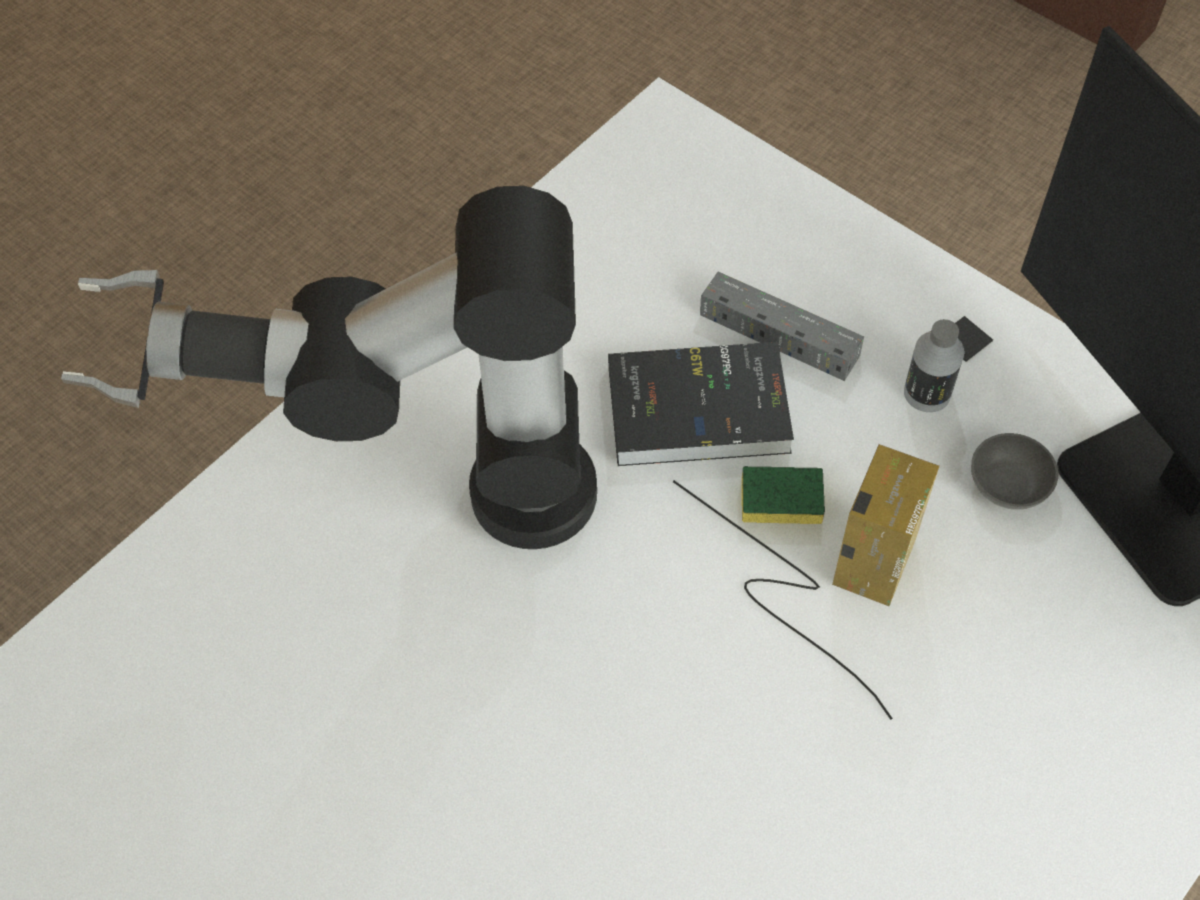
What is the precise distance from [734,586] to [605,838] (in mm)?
314

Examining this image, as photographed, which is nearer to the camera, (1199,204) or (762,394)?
(1199,204)

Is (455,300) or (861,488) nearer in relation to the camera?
(455,300)

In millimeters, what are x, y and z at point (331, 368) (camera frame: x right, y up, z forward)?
(-247, 75, 1429)

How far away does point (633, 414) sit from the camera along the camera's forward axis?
1786 mm

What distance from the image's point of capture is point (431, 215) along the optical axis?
2885mm

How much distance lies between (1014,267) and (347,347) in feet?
5.537

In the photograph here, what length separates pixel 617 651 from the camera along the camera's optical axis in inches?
65.50

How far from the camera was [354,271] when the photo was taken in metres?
2.819

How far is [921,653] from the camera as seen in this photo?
1656mm

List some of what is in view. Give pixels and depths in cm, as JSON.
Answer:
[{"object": "box", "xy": [884, 524], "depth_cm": 155.7}]

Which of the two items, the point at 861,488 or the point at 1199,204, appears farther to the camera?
the point at 861,488

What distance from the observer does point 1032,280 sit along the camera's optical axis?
1803 millimetres

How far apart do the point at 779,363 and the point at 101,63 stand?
1890 mm

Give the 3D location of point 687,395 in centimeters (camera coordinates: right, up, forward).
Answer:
(10.1, 6.3, 179.8)

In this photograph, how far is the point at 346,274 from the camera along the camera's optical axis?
2816 millimetres

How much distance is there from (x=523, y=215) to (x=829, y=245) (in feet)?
2.179

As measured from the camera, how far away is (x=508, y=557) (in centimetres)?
172.6
